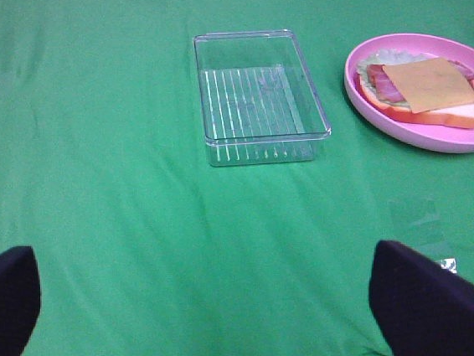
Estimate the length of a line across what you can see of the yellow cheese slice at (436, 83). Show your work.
Actual size: about 8.7 cm
Opposite edges: (398, 89), (466, 79)
Apparent size = sqrt((466 - 398)^2 + (89 - 79)^2) = 69 px
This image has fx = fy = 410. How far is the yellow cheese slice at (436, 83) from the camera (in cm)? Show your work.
Distance from the camera = focal length * actual size / apparent size = 410 * 8.7 / 69 = 51.7 cm
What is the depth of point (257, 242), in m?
0.401
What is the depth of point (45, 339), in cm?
34.3
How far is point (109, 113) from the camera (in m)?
0.513
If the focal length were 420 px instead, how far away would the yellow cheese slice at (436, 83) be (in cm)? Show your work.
Distance from the camera = focal length * actual size / apparent size = 420 * 8.7 / 69 = 53.0 cm
